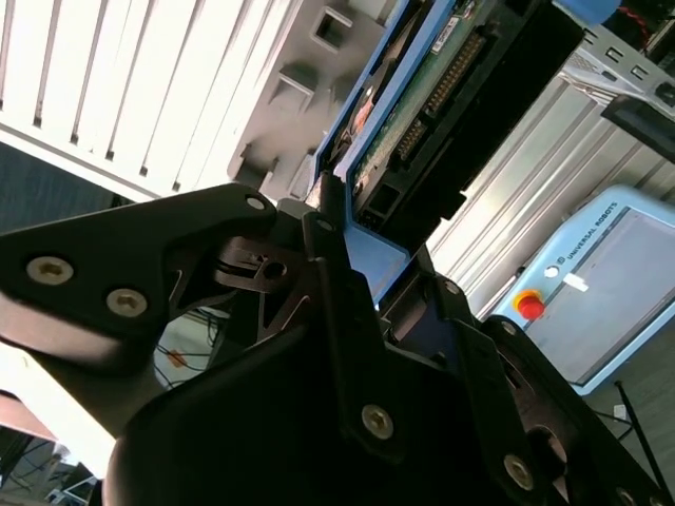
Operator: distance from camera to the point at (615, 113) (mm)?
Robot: 312 mm
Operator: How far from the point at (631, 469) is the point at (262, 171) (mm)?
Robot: 433 mm
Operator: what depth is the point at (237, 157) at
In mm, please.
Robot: 461 mm
